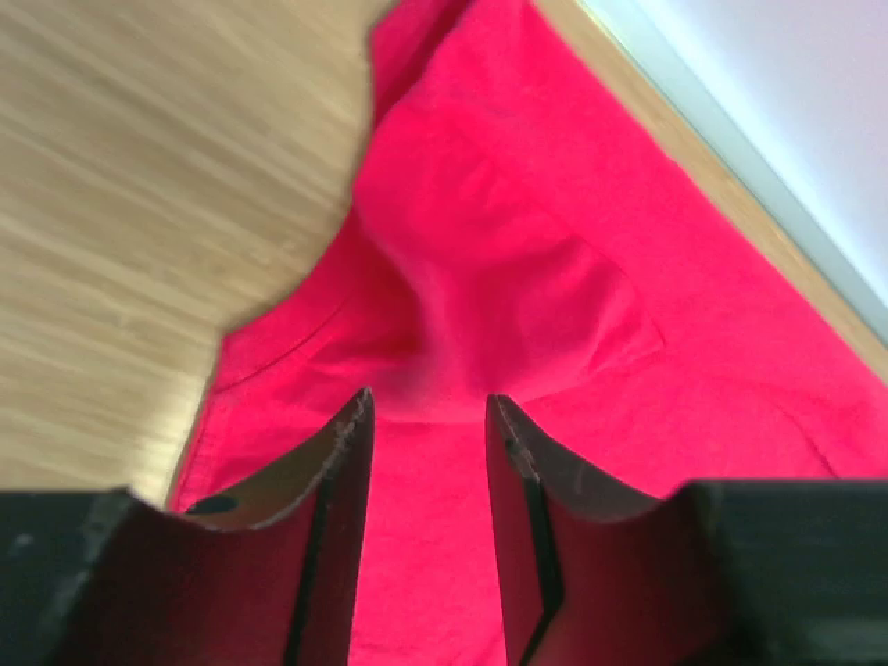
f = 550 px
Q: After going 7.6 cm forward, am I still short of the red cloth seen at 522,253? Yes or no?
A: yes
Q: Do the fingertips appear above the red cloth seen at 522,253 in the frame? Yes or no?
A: no
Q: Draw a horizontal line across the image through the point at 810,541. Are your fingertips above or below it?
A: above
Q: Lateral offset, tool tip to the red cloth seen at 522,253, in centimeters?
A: right 4.3 cm
